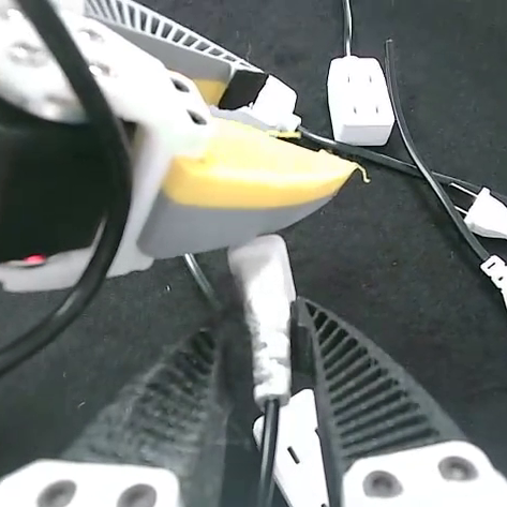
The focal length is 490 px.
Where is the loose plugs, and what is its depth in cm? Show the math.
Pixel: (500, 220)
Endpoints: (478, 235), (504, 206)
Size in pixels = √((504 - 478)² + (235 - 206)²) = 39 px
Actual size ≈ 1.9 cm
Depth = focal length · actual size / size in pixels = 490 · 1.9 / 39 = 23.9 cm
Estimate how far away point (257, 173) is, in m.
0.102
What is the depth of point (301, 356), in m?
0.119
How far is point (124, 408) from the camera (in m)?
0.087
